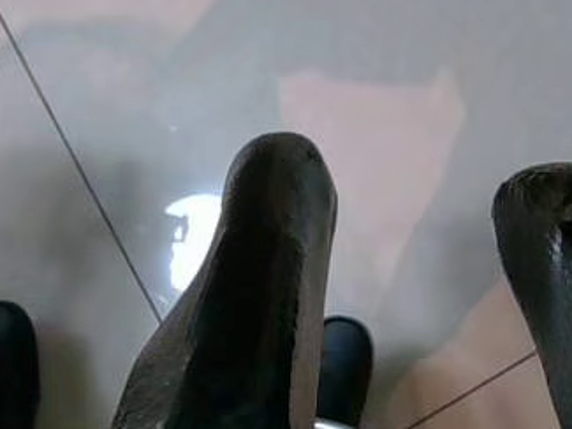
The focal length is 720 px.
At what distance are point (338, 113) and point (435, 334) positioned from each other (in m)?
0.224

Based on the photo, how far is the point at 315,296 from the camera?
74 millimetres

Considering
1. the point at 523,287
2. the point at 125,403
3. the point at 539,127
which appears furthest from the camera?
the point at 539,127

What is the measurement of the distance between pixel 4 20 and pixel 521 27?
0.501 m

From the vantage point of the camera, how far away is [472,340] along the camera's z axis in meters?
0.651

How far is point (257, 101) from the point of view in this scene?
0.679m

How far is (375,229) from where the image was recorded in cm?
66.4

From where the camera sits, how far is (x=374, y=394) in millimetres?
655

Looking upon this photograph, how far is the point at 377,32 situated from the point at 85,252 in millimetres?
343

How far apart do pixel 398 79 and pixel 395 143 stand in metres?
0.062

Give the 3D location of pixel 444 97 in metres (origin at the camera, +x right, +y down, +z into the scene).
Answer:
(0.152, -0.112, 0.664)

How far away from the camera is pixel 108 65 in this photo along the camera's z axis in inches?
27.39

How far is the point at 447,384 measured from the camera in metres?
0.651

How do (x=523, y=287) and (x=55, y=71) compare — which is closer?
(x=523, y=287)

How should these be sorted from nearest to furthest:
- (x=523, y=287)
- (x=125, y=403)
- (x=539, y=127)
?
1. (x=125, y=403)
2. (x=523, y=287)
3. (x=539, y=127)

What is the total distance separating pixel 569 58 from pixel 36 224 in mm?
531

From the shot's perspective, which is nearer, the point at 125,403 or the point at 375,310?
the point at 125,403

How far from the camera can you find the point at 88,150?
27.32 inches

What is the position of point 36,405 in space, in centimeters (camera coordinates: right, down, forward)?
(-21.8, 16.7, 67.3)

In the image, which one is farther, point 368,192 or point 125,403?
point 368,192

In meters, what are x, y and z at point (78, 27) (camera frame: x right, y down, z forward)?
(-0.198, -0.181, 0.699)

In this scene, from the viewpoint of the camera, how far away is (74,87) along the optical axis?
698 mm

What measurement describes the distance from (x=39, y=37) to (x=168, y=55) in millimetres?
125
